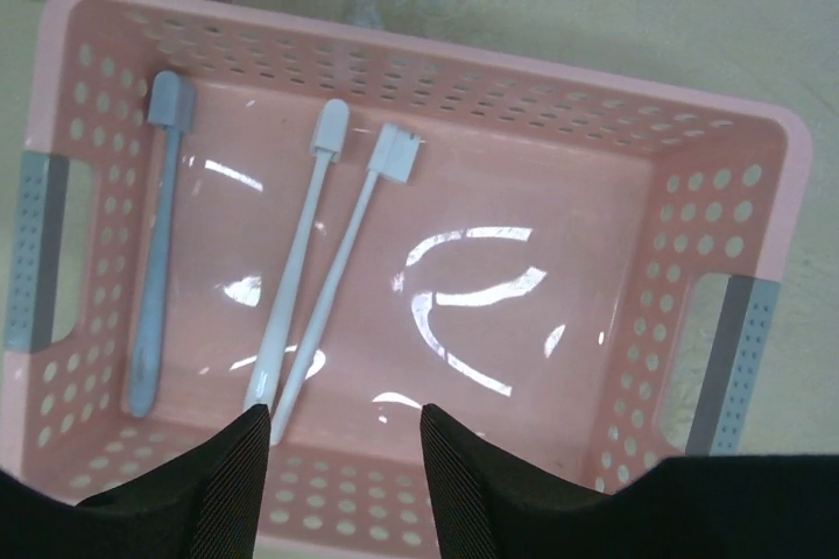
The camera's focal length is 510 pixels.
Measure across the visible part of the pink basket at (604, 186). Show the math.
Actual span ≈ 29.8 cm
Edge pixels: (17, 232), (757, 365)
Apparent span = √((757 − 17)² + (365 − 232)²) = 752 px
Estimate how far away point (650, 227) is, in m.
0.268
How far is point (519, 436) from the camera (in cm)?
28.9
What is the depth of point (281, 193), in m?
0.273
